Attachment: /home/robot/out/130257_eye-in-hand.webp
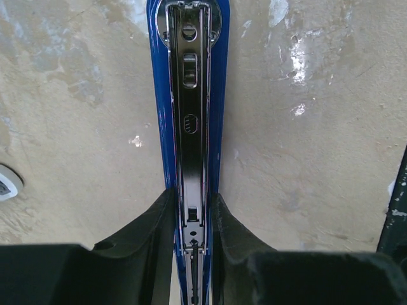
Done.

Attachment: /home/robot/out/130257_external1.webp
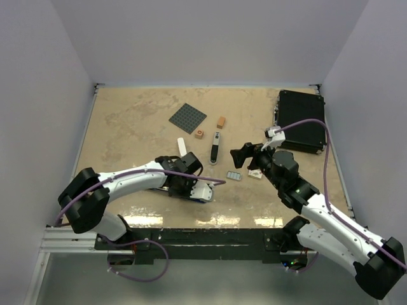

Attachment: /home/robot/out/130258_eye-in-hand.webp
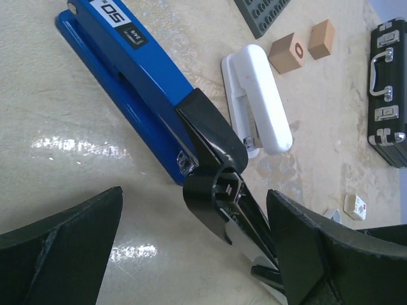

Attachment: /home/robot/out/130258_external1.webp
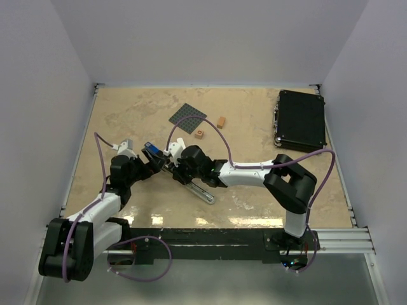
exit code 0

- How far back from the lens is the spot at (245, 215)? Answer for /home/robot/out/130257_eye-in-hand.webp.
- Approx. 7.8 inches
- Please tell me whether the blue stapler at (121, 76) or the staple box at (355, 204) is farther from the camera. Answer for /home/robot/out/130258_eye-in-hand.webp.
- The staple box
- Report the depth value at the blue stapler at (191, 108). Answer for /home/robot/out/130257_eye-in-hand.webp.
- Approx. 4.5 inches
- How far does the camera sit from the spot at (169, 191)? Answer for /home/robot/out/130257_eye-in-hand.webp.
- Approx. 5.3 inches
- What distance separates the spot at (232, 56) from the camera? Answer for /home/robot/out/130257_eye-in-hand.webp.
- Approx. 5.1 inches
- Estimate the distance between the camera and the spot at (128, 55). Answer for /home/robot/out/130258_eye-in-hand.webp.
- Approx. 5.6 inches
